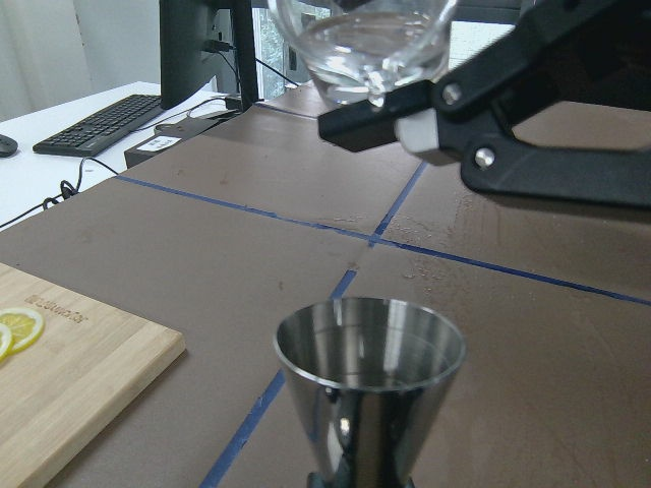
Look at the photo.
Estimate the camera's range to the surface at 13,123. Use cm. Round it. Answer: About 119 cm
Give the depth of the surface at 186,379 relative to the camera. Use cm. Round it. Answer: About 37 cm
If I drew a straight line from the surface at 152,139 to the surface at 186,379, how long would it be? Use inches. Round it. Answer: About 27 in
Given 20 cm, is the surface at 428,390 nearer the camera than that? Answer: Yes
